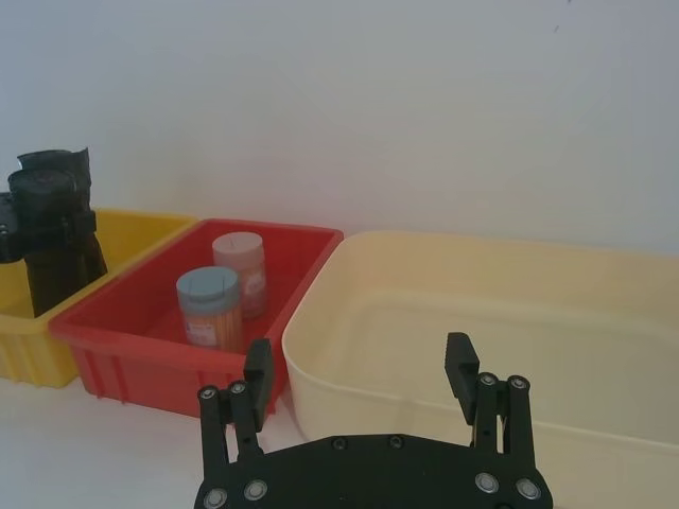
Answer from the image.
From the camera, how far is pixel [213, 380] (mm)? 280 millimetres.
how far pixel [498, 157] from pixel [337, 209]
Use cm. 19.7 centimetres.
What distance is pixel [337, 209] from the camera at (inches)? 20.8 inches.
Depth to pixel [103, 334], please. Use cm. 29.7 centimetres.
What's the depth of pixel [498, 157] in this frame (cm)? 45.6 centimetres.
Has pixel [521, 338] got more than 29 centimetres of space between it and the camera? Yes.
